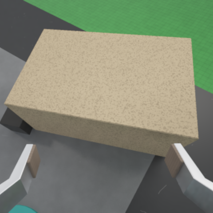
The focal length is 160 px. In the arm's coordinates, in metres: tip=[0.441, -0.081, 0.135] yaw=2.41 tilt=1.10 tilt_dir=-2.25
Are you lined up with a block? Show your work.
Block: at (15, 122)
Going straight down, the gripper lands at: (104, 165)
Offset right in the image ≈ -0.118 m
Offset up in the image ≈ 0.054 m
Image right, in the arm's axes = (cos(yaw), sin(yaw)) = (cos(2.41), sin(2.41)) = (-0.744, 0.668)
Image up, in the arm's axes = (-sin(yaw), cos(yaw)) = (-0.668, -0.744)
Move = offset right × image right + offset up × image up = -0.118 × (-0.744, 0.668) + 0.054 × (-0.668, -0.744) = (0.052, -0.119) m
Goal = tip + move = (0.441, -0.081) + (0.052, -0.119) = (0.493, -0.200) m
Distance to move = √(0.052² + (-0.119)²) = 0.130 m
Lined up (within 0.02 m)? 0.130 ≥ 0.02, so no
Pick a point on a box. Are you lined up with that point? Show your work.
Box: at (110, 89)
Going straight down, the gripper lands at: (104, 165)
Offset right in the image ≈ 0.010 m
Offset up in the image ≈ 0.063 m
Image right, in the arm's axes = (cos(yaw), sin(yaw)) = (cos(2.41), sin(2.41)) = (-0.744, 0.668)
Image up, in the arm's axes = (-sin(yaw), cos(yaw)) = (-0.668, -0.744)
Move = offset right × image right + offset up × image up = 0.010 × (-0.744, 0.668) + 0.063 × (-0.668, -0.744) = (-0.050, -0.040) m
Goal = tip + move = (0.441, -0.081) + (-0.050, -0.040) = (0.391, -0.121) m
Distance to move = √((-0.050)² + (-0.040)²) = 0.064 m
Lined up (within 0.02 m)? 0.064 ≥ 0.02, so no
